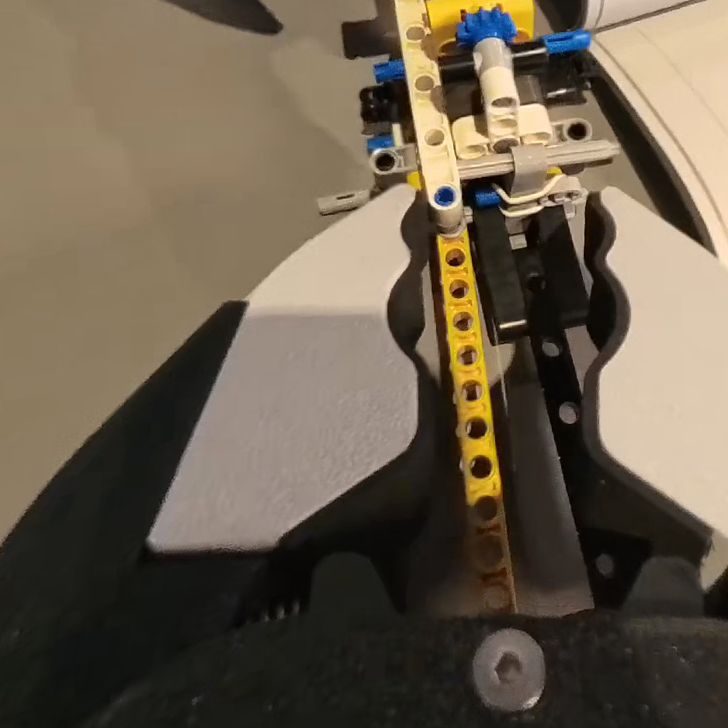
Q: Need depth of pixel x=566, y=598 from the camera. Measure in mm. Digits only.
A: 151
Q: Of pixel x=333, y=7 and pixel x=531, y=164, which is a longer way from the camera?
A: pixel x=333, y=7
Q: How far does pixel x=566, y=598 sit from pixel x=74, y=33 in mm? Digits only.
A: 221
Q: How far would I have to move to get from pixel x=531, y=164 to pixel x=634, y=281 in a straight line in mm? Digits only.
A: 52
